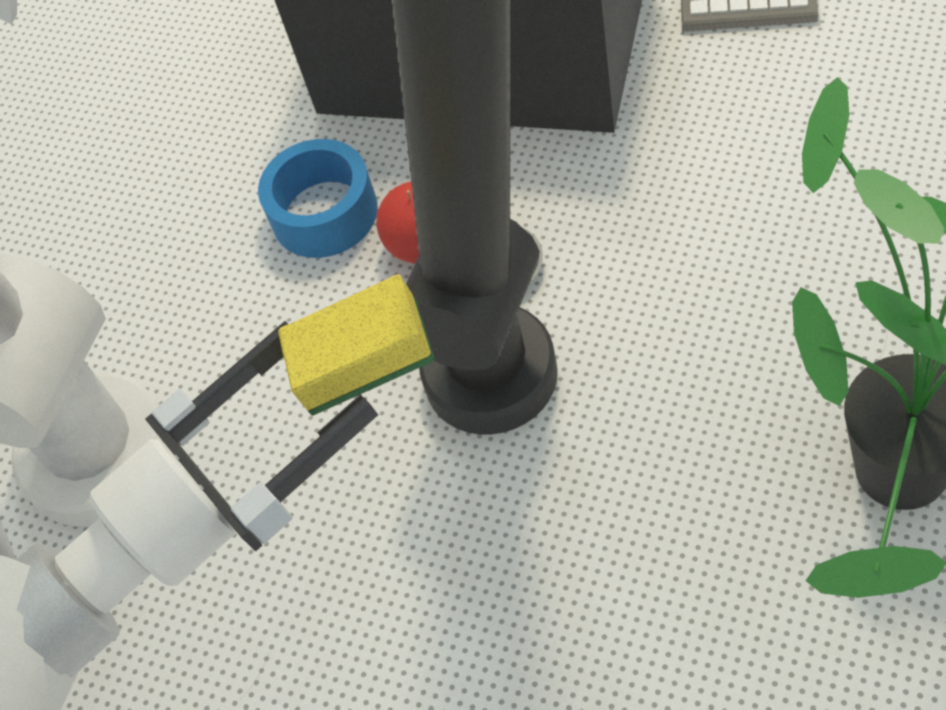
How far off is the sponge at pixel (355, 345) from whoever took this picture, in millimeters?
~852 millimetres
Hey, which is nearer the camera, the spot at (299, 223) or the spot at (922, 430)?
The spot at (922, 430)
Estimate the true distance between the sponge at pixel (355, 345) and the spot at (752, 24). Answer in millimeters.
~655 millimetres
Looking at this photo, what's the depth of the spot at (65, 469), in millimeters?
~1103 millimetres
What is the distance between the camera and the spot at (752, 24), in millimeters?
~1311 millimetres
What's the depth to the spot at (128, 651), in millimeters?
~1070 millimetres
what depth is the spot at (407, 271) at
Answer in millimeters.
~1224 millimetres
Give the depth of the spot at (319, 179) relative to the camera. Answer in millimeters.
~1291 millimetres
